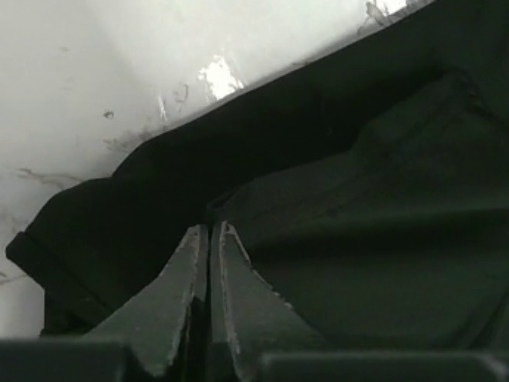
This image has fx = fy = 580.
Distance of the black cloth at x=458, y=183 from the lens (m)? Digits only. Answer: 0.240
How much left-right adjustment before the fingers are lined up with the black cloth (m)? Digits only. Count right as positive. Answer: 0.103
